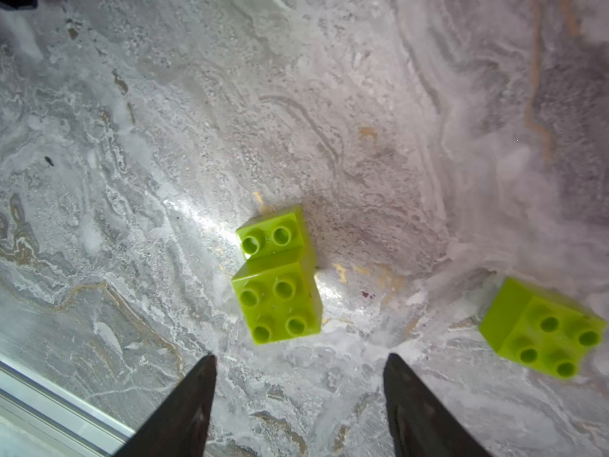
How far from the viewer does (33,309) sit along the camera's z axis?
0.186 meters

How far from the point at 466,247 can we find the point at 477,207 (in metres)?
0.019

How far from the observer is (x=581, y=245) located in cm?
12.6

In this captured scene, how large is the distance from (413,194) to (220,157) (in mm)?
102

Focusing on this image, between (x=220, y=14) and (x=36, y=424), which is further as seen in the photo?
(x=36, y=424)

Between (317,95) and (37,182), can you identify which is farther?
(37,182)

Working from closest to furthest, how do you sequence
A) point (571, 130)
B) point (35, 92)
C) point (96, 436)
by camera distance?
1. point (571, 130)
2. point (35, 92)
3. point (96, 436)

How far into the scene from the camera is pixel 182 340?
174 millimetres

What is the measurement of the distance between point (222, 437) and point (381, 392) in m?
0.125

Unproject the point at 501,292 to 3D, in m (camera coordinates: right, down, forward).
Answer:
(0.101, 0.030, 0.135)

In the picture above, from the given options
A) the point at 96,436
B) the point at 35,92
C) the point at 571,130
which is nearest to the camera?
the point at 571,130

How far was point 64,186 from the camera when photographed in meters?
0.155

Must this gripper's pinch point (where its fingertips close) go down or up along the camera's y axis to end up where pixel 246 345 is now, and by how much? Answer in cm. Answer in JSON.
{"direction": "down", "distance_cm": 2.3}

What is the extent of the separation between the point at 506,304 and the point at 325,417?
127mm

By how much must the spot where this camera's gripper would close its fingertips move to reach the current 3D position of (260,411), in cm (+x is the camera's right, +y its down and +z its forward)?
(-2.9, 7.1, 8.5)

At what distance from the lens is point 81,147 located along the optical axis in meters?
0.147

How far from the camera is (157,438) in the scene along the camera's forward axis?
6.2 cm

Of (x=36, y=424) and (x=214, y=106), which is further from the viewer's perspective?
(x=36, y=424)

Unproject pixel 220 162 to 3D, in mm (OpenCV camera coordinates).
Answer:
(-46, -34, 138)

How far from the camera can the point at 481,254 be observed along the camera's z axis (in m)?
0.133

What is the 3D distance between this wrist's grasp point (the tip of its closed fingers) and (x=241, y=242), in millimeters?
57

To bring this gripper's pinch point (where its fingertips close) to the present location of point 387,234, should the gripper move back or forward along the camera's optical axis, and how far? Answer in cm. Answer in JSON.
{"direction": "forward", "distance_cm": 4.0}

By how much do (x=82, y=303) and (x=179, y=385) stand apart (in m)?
0.156

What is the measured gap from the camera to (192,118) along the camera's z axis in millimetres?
134

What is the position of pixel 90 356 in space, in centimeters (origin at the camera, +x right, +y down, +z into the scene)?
(-16.3, 9.1, 19.1)

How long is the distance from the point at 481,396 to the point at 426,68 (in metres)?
0.170

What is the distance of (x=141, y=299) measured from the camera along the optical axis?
0.557ft
